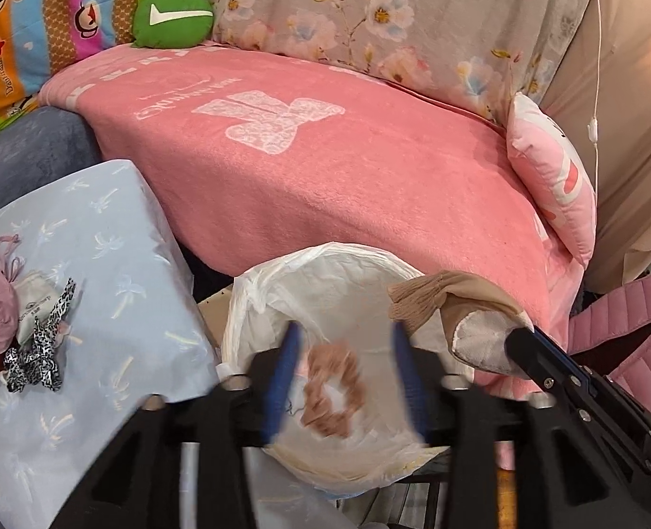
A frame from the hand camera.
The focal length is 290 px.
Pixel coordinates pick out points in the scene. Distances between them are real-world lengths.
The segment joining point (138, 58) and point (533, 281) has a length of 120 centimetres.
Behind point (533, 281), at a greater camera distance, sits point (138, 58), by 29 centimetres.
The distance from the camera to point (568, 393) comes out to 9 centimetres.
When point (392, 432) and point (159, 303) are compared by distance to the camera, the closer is point (159, 303).
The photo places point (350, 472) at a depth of 18 centimetres.
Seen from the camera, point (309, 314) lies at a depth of 39 centimetres.
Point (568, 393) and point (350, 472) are 16 centimetres apart.
